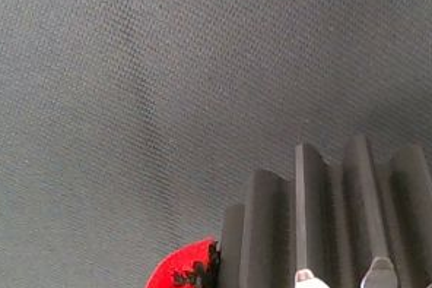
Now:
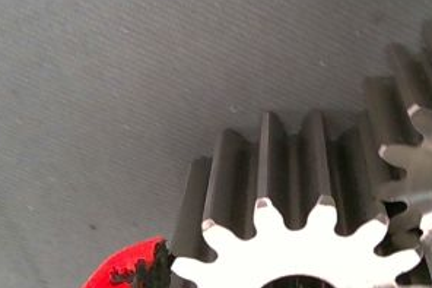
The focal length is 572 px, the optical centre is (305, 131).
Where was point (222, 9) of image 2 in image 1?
[426, 18]
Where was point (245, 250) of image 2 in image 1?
moved
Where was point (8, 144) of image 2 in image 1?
[188, 127]
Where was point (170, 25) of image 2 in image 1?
[374, 28]
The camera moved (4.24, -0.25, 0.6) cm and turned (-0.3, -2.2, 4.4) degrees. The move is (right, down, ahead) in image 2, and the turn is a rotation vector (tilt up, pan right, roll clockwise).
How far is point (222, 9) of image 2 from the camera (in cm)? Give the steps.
Same point in image 1: (426, 18)
Lens distortion: small
Without the rotation = (426, 18) rotated by (0.3, 2.2, -4.4) degrees = (440, 4)
Shift in x = 440 - 222 = 218 px
Pixels from centre = 440 - 305 = 135 px
Depth = (focal length * move right - pixels from centre * move ahead) / shift = (572 * 4.24 - 135 * 0.6) / 218 = (2425.28 - 81) / 218 = 2344.28 / 218 = 10.8 cm
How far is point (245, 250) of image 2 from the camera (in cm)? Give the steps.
Same point in image 1: it moved, so can't triangulate
Depth: about 10.1 cm
